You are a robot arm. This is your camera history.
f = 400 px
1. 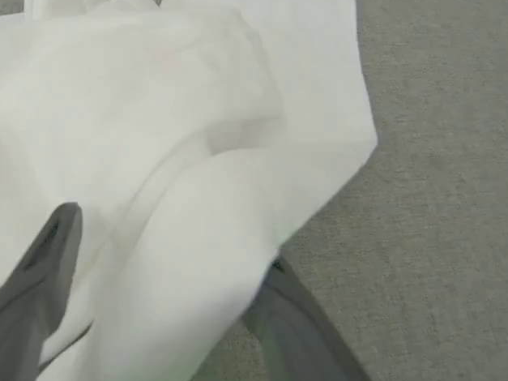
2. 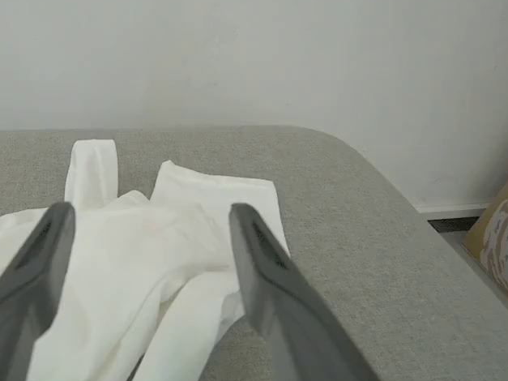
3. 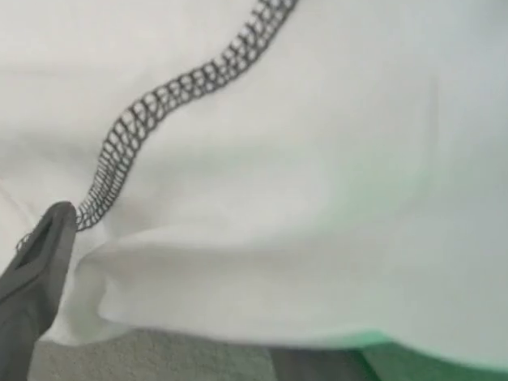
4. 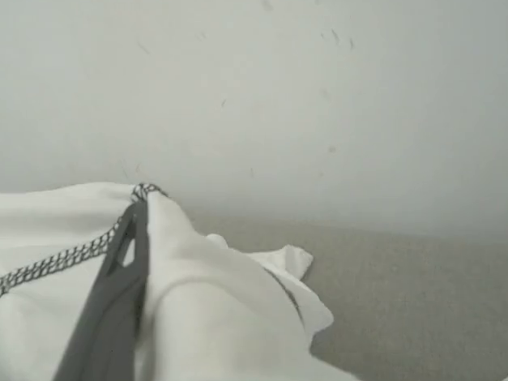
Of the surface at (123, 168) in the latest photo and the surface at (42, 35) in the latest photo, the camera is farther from the surface at (123, 168) in the latest photo.
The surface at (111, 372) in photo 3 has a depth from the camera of 134 millimeters.
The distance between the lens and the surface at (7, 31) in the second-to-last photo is 114 millimeters.
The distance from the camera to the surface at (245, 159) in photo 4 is 674 millimeters.
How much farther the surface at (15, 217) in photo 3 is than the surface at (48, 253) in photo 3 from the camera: 45 millimeters.
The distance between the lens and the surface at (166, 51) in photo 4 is 581 millimeters.
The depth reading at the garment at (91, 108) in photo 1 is 134 millimeters.
